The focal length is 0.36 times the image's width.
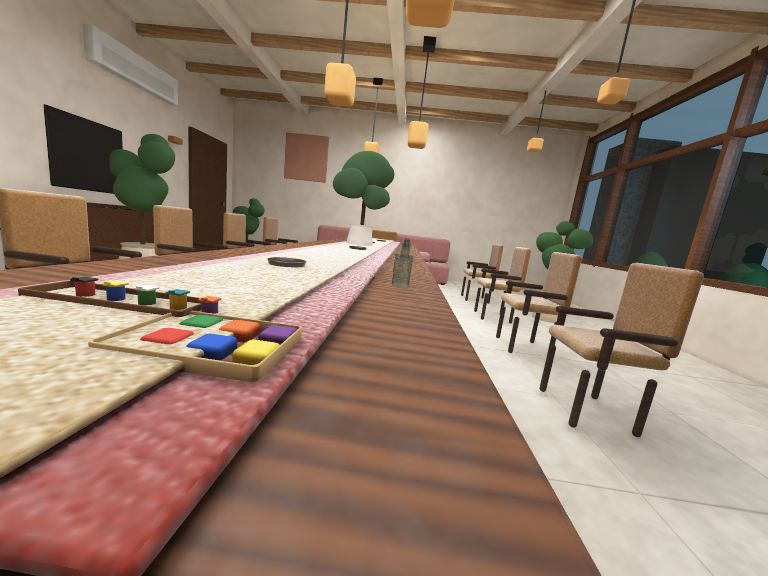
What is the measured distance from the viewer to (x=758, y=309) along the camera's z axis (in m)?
2.87

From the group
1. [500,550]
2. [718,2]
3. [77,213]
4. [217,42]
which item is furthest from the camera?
[217,42]

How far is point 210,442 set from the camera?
0.26m

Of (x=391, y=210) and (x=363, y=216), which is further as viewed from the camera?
(x=391, y=210)

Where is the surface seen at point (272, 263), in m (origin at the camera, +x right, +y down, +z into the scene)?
(-0.424, -0.093, 1.144)

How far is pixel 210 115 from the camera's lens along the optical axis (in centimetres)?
612.2

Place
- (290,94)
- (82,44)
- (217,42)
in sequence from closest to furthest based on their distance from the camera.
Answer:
(82,44)
(217,42)
(290,94)

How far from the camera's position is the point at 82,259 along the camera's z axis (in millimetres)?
2220

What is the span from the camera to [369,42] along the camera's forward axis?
415.3 cm

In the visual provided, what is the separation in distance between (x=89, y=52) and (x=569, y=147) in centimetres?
810.0

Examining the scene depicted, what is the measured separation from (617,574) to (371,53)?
211.96 inches

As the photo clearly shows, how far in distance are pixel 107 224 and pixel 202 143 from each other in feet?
8.99

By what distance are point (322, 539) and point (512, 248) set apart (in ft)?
24.31

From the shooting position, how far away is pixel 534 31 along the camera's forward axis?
3.57 m

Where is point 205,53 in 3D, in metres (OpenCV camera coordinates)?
(-2.954, -3.880, 4.978)

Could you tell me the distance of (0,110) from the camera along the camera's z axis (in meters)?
3.08

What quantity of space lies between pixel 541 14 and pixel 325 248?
3.44m

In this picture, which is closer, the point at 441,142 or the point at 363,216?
the point at 363,216

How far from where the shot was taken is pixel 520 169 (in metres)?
6.59

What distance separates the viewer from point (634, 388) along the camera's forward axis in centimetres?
238.9

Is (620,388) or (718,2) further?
(718,2)

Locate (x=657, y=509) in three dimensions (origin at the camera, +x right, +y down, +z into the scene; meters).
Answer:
(1.134, 0.918, 1.247)

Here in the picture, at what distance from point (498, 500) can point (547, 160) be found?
7719mm
